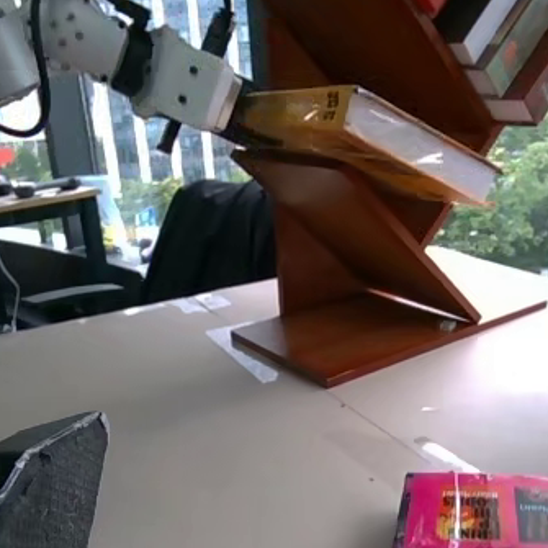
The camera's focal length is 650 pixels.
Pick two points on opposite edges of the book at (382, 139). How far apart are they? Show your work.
Real span ≈ 20.6 cm
Edge pixels: (245, 99), (498, 174)
Apparent span = sqrt((498 - 245)^2 + (174 - 99)^2) = 264 px
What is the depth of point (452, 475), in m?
0.348
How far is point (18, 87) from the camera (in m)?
0.415
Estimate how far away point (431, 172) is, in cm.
47.5
